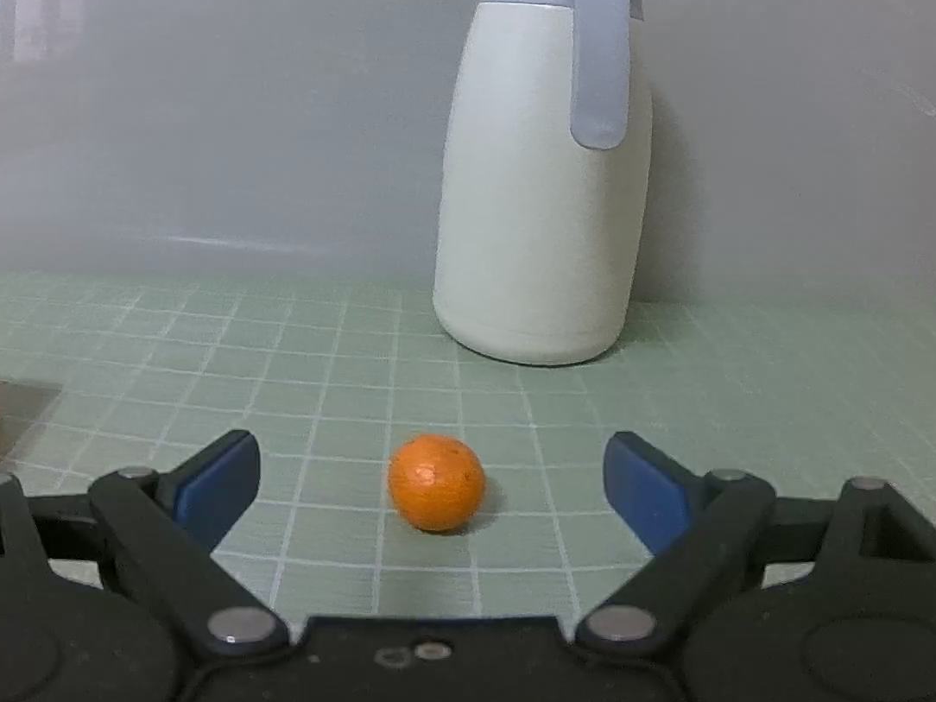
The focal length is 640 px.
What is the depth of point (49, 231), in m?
0.480
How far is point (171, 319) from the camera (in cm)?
39.9
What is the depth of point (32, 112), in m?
0.446
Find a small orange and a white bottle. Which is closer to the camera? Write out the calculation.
Small orange: pixel (437, 483), depth ≈ 23.1 cm
White bottle: pixel (547, 147), depth ≈ 32.8 cm
Depths: 23.1 < 32.8
Closer: small orange
